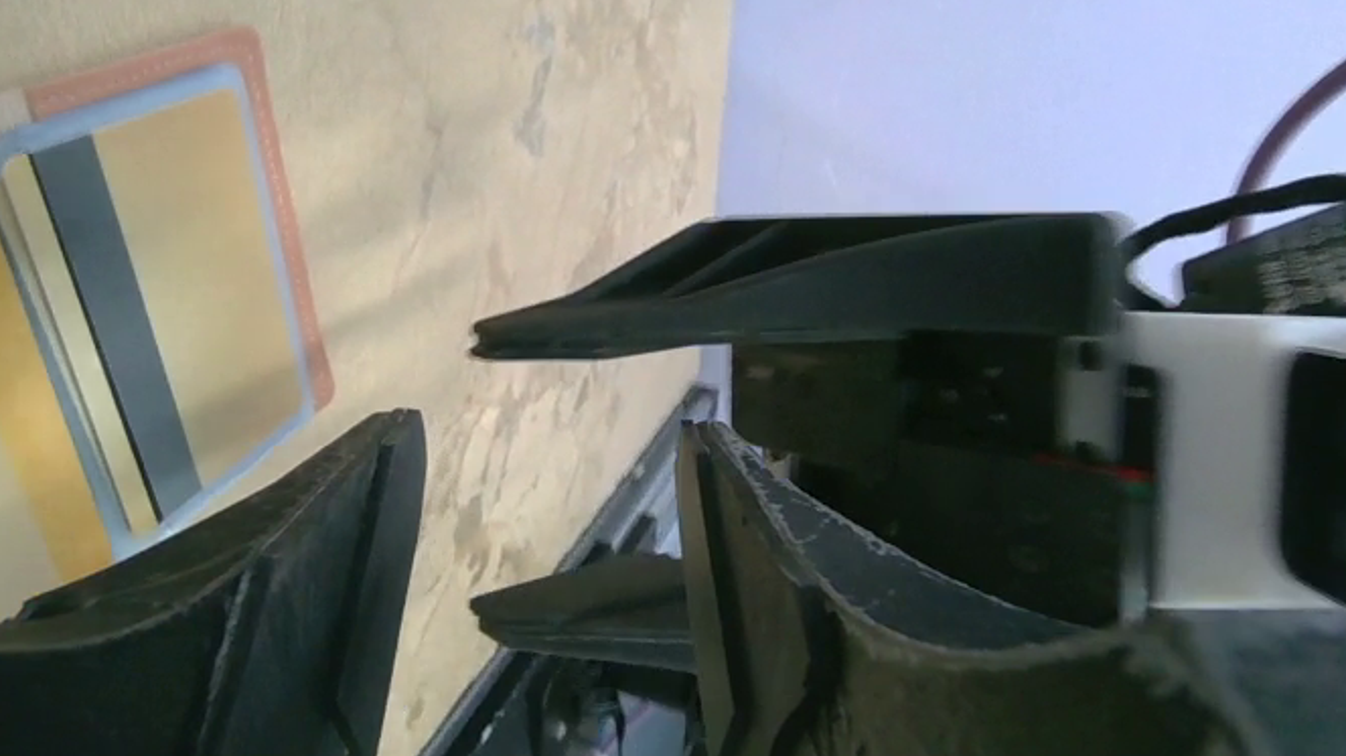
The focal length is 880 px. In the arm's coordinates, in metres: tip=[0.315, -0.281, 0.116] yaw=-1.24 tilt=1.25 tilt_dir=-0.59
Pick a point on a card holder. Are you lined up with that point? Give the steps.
Card holder: at (23, 353)
Spot straight below the gripper: (123, 359)
Error right in the image ~ -0.022 m
Error up in the image ~ 0.009 m
Image right, in the arm's axes = (cos(yaw), sin(yaw)) = (cos(-1.24), sin(-1.24)) = (0.325, -0.946)
Image up, in the arm's axes = (-sin(yaw), cos(yaw)) = (0.946, 0.325)
Move = error right * image right + error up * image up = -0.022 * (0.325, -0.946) + 0.009 * (0.946, 0.325) = (0.001, 0.024) m
Target = tip + move = (0.315, -0.281) + (0.001, 0.024) = (0.316, -0.257) m
Length of the move = sqrt(0.001**2 + 0.024**2) = 0.024 m
Lined up (within 0.02 m)? 0.024 >= 0.02, so no
